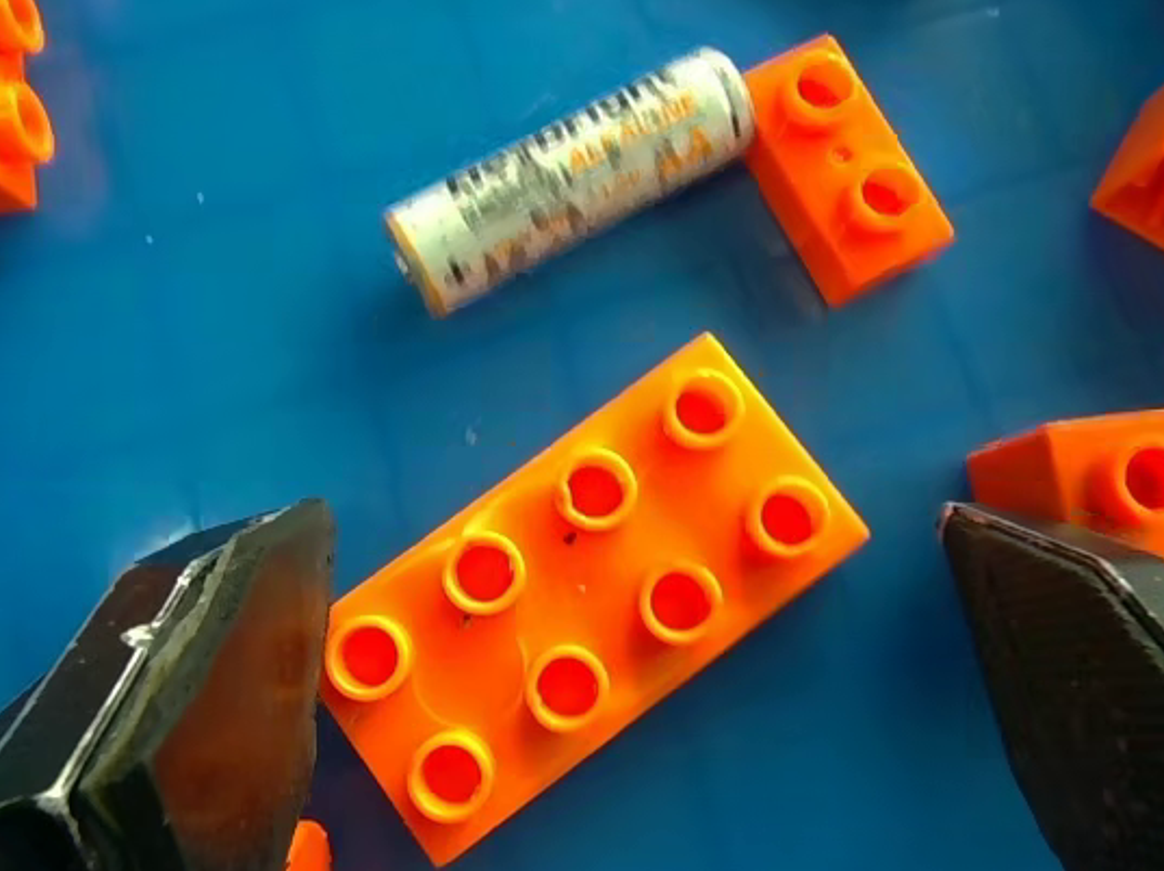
<question>Before I go further, how long is the battery at pixel (644, 141)?</question>
<answer>approx. 4.8 cm</answer>
<question>What's the minimum gripper opening that fits around the battery at pixel (644, 141)?</question>
<answer>approx. 1.4 cm</answer>
<question>Camera-to-battery at pixel (644, 141) range?</question>
<answer>approx. 10.4 cm</answer>
